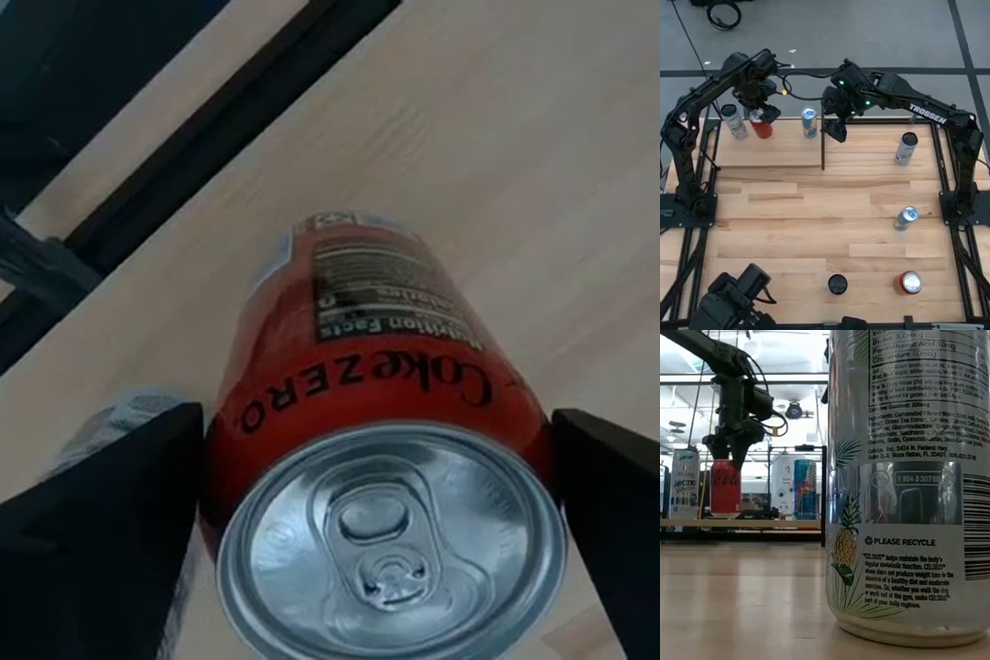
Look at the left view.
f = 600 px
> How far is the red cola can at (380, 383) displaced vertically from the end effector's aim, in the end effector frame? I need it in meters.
0.017m up.
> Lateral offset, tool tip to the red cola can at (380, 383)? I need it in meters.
0.004m to the left.
